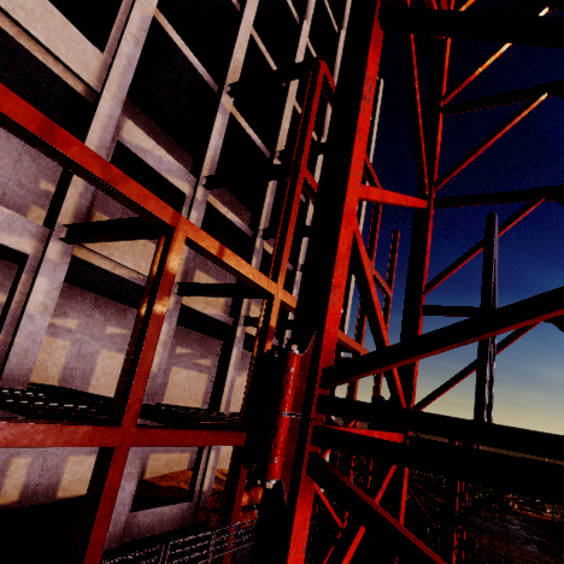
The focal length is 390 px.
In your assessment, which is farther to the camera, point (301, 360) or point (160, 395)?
point (160, 395)

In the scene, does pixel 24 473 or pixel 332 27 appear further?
pixel 332 27

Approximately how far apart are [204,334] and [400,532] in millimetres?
19202

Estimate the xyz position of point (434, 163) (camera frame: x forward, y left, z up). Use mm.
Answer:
(4487, -1729, 1332)

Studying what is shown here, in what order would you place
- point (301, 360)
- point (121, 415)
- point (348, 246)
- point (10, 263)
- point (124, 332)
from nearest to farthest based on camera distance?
point (301, 360) < point (348, 246) < point (121, 415) < point (10, 263) < point (124, 332)

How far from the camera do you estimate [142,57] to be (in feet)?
46.0

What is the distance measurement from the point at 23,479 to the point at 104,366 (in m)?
4.41

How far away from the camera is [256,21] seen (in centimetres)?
2094

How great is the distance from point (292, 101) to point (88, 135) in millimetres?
12022

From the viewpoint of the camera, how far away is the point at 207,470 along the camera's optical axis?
1407 cm

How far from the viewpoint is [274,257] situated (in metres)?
11.3

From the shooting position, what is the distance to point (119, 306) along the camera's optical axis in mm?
15653

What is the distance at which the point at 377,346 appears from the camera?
3.02 m

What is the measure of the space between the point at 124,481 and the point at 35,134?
972cm

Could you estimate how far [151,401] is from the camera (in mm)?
11775

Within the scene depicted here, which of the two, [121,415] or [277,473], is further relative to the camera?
[121,415]

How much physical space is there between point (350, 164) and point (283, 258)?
8981mm

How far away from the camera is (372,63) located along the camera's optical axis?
94.3 inches

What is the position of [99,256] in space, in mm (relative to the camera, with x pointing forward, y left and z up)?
(10645, 5035, 678)

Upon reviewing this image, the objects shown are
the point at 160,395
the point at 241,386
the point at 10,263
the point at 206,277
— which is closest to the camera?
the point at 10,263

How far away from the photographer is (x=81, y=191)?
991 cm

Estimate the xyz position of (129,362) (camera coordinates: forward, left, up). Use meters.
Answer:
(6.91, 2.77, -1.48)

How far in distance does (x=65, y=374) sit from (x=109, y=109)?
9.07 metres
